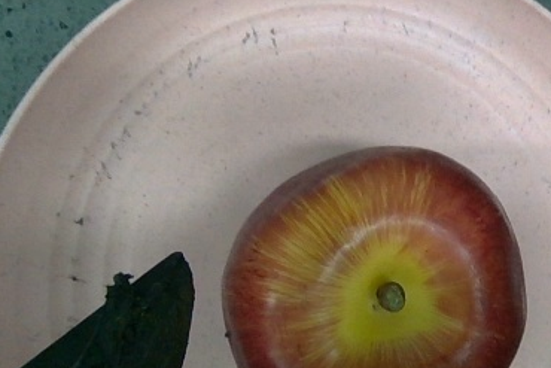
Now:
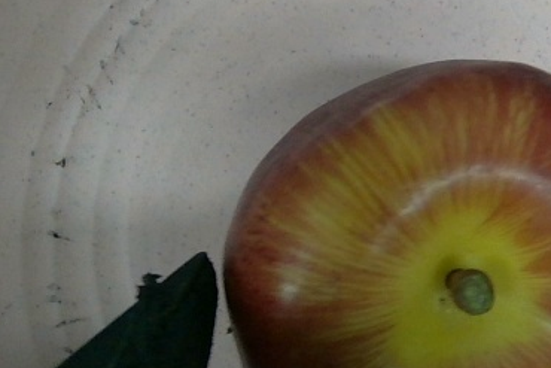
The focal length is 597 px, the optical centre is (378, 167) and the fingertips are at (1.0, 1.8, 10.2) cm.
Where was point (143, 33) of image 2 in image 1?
[145, 120]
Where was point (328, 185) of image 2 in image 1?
[299, 228]
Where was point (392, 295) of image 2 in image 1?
[340, 299]
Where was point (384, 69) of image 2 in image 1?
[332, 147]
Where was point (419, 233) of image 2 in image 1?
[357, 259]
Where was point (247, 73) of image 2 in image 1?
[225, 150]
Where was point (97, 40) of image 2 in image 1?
[109, 127]
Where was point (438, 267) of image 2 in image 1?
[371, 281]
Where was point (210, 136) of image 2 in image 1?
[196, 199]
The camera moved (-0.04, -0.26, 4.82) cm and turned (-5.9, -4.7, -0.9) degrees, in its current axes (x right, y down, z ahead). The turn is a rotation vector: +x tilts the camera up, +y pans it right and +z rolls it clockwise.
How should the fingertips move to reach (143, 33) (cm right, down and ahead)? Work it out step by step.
In image 1: (145, 120)
Lens distortion: small
Without the rotation = (145, 120) rotated by (5.9, 4.7, 0.9) degrees = (198, 56)
Parallax in x = 198 − 143 = 55 px
Pixels from centre = 198 − 378 = -180 px
Depth = (focal length × move right − pixels from centre × move ahead) / parallax = (597 × (-0.04) − (-180) × 4.82) / 55 = (-23.88 − (-867.6)) / 55 = 843.72 / 55 = 15.3 cm
Right of the camera = (x − centre x) × depth / focal length = (143 − 378) × 15.3 / 597 = -6.0 cm
Down from the camera = (y − centre y) × depth / focal length = (33 − 167) × 15.3 / 597 = -3.4 cm
Offset = (right, down, depth) − fingertips = (-6.0, -3.4, 15.3) − (1.0, 1.8, 10.2) = (-7.0, -5.2, 5.1) cm
Would the fingertips close on that exact spot? no
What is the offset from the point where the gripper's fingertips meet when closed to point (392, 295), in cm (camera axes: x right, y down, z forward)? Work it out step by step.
In image 1: (340, 299)
Lens distortion: small
Without the rotation = (340, 299) rotated by (5.9, 4.7, 0.9) degrees = (388, 235)
Parallax in y = 235 − 295 = -60 px
Pixels from centre = 235 − 167 = 68 px
Depth = (focal length × move down − pixels from centre × move ahead) / parallax = (597 × (-0.26) − 68 × 4.82) / (-60) = (-155.22 − 327.76) / (-60) = -482.98 / (-60) = 8.0 cm
Right of the camera = (x − centre x) × depth / focal length = (392 − 378) × 8.0 / 597 = 0.2 cm
Down from the camera = (y − centre y) × depth / focal length = (295 − 167) × 8.0 / 597 = 1.7 cm
Offset = (right, down, depth) − fingertips = (0.2, 1.7, 8.0) − (1.0, 1.8, 10.2) = (-0.8, -0.1, -2.2) cm
Would the fingertips close on that exact spot? maybe
